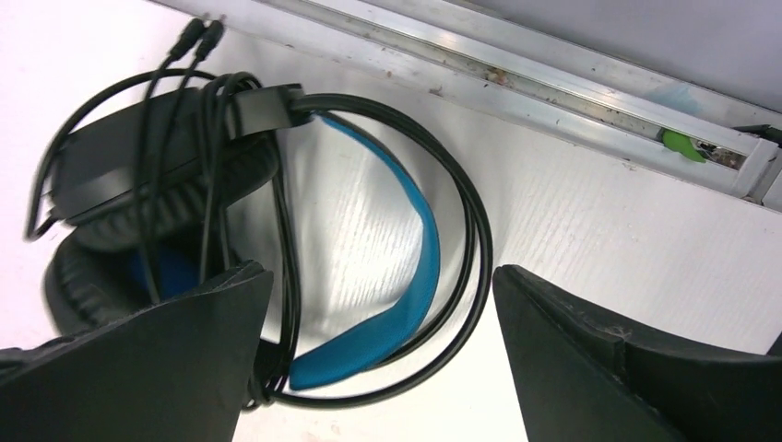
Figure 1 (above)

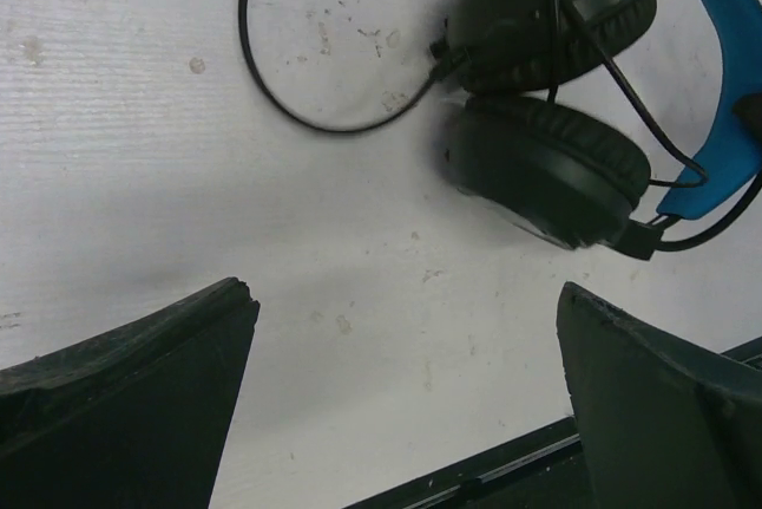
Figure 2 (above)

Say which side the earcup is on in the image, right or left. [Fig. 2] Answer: right
